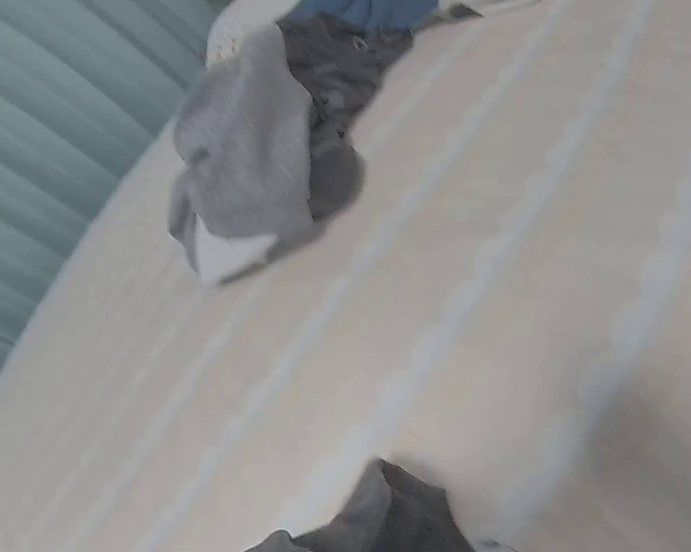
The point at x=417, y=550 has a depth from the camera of 124 mm.
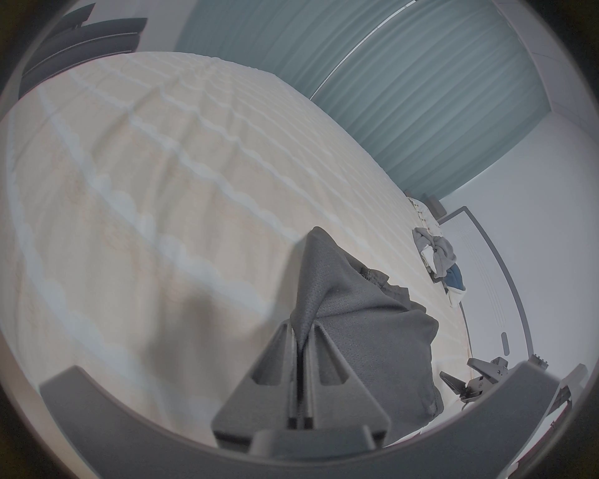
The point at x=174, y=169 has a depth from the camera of 113 mm.
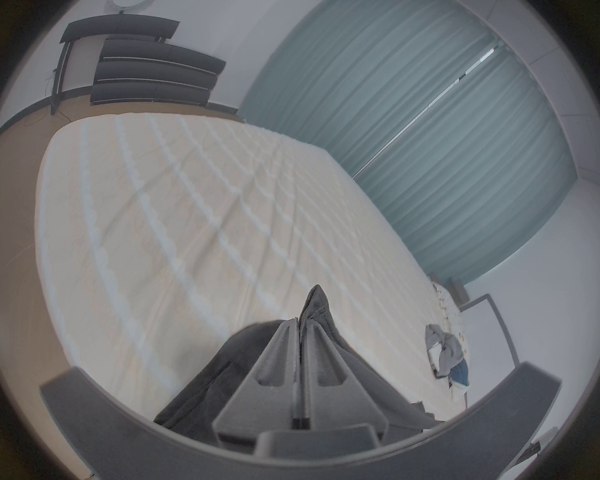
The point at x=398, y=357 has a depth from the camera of 316 mm.
